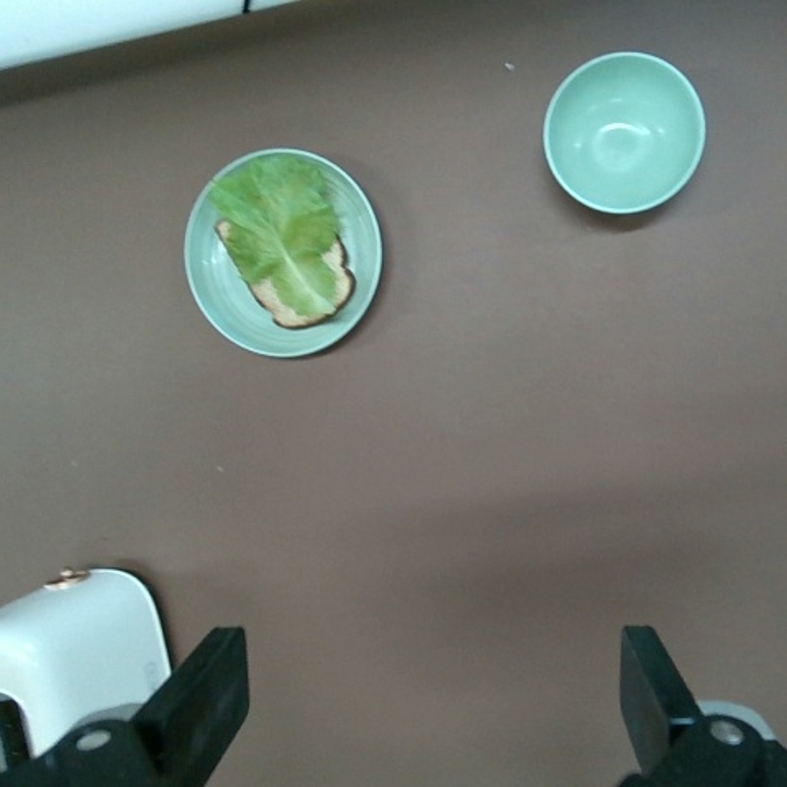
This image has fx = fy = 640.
Which side of centre, right or left, is the only one the mint-green bowl near (625, 130) is absent from?
(1) right
(2) left
-> 2
Say someone nudges the green plate near (225, 299) straight away from the middle of the picture. Would it slide left or right?
(1) left
(2) right
-> 1
Say the mint-green bowl near (625, 130) is blown rightward. Does it drift toward the edge or the middle of the image?
(1) the middle
(2) the edge
-> 2
